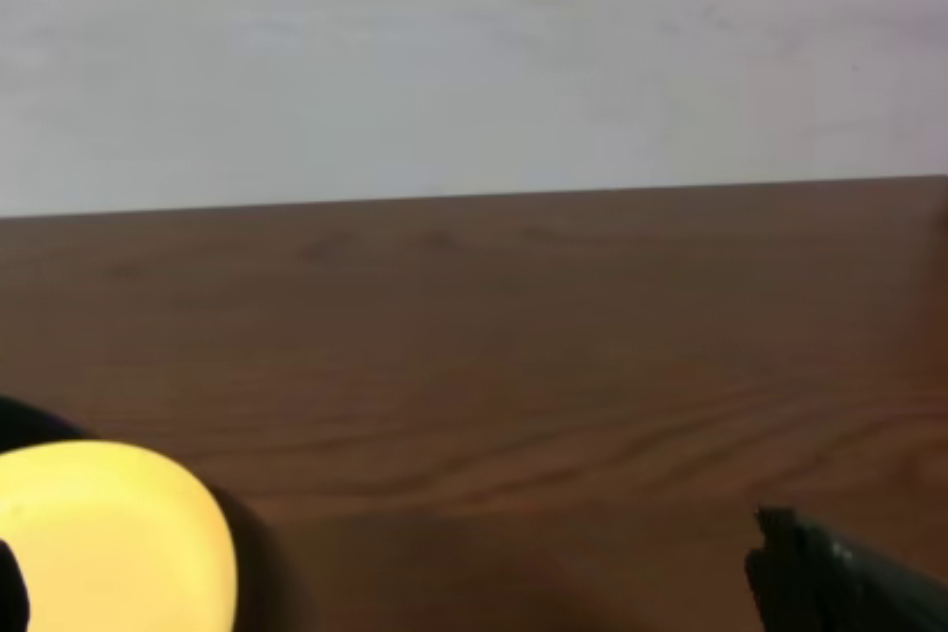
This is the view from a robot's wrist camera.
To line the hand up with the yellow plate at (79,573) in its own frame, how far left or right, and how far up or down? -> left 10.7 centimeters and down 12.7 centimeters
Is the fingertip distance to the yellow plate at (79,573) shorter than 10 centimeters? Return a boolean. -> false
